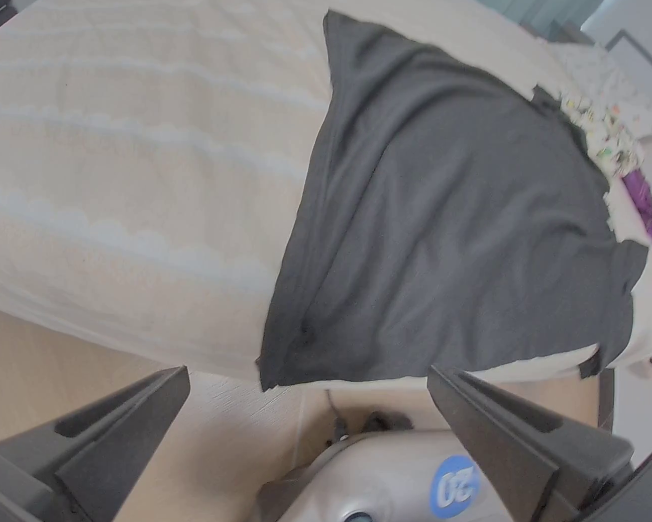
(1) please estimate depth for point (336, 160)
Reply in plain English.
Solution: The distance from the camera to point (336, 160) is 174mm.
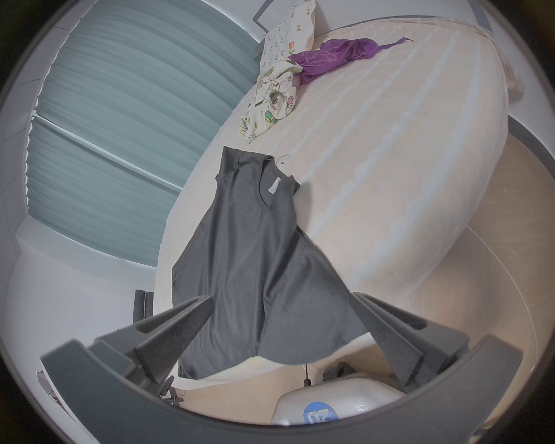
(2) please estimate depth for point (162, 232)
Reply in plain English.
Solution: The distance from the camera to point (162, 232) is 1792mm.
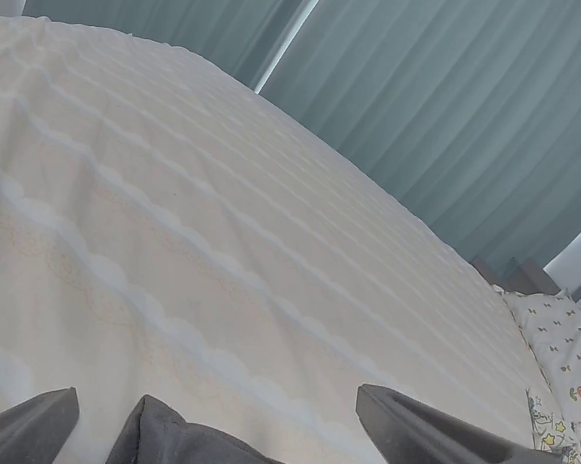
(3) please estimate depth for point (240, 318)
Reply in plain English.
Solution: The distance from the camera to point (240, 318) is 187mm.
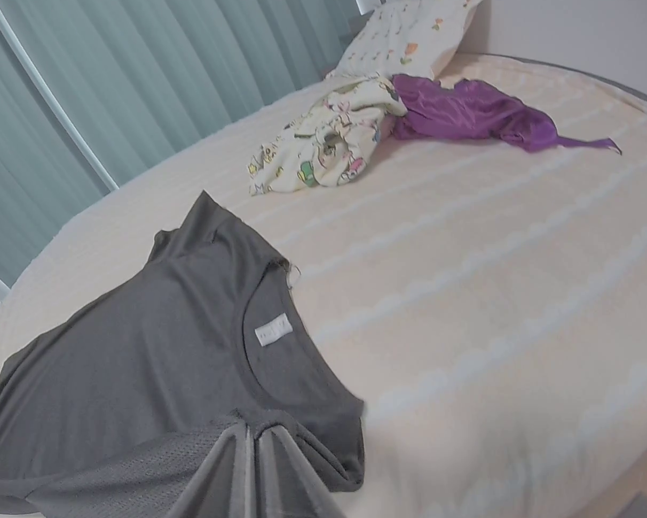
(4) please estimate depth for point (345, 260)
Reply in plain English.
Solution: The distance from the camera to point (345, 260) is 289mm.
